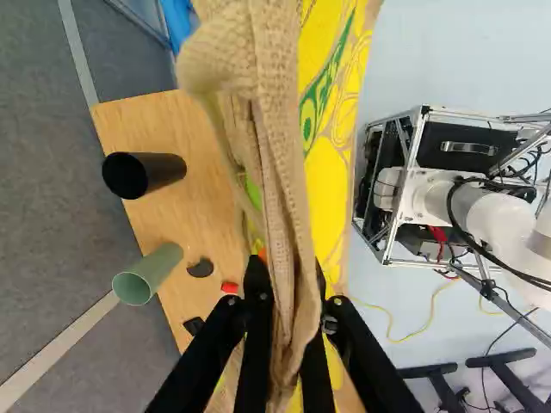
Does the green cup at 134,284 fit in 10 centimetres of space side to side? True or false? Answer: true
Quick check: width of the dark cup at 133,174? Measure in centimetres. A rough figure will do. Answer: roughly 9 centimetres
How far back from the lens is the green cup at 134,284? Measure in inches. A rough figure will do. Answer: roughly 19 inches
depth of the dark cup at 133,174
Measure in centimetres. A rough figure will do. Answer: roughly 44 centimetres
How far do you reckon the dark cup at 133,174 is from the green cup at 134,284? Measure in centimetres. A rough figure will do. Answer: roughly 26 centimetres
